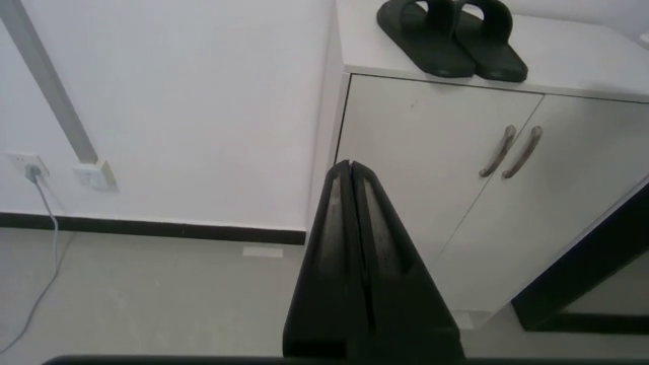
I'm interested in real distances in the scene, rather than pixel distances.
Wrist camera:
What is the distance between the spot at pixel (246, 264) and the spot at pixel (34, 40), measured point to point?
approximately 23.6 in
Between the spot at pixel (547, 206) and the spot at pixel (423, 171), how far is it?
approximately 8.2 in
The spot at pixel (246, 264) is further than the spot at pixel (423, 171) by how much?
approximately 17.1 in
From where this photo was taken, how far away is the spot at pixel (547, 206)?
approximately 18.5 in
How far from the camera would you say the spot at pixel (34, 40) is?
approximately 20.3 in
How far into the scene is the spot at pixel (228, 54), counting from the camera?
approximately 21.3 in
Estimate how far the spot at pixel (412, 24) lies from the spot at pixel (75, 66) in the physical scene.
approximately 21.3 in
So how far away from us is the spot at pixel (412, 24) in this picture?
approximately 14.6 in
